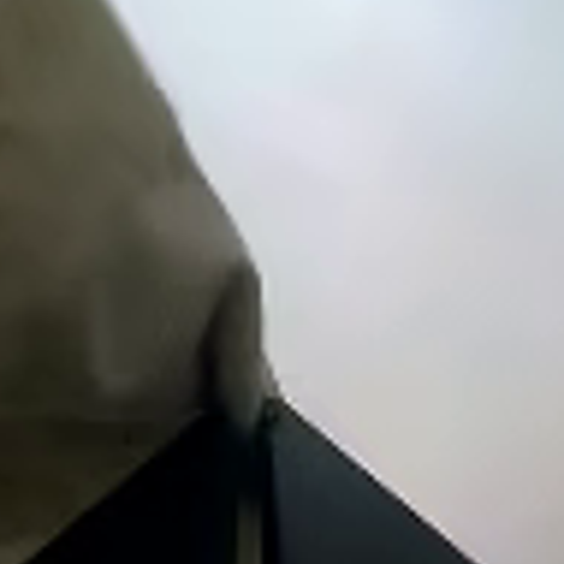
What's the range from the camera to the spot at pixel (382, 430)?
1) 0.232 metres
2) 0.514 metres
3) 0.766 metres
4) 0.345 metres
1)
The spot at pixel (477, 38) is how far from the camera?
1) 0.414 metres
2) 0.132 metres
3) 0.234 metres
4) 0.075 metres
3)
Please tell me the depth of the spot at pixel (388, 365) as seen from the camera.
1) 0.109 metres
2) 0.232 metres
2)
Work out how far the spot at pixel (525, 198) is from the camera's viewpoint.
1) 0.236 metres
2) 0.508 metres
1)
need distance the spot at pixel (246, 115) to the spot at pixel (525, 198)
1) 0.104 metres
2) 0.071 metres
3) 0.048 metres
3)
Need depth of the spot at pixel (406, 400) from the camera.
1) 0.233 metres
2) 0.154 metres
1)
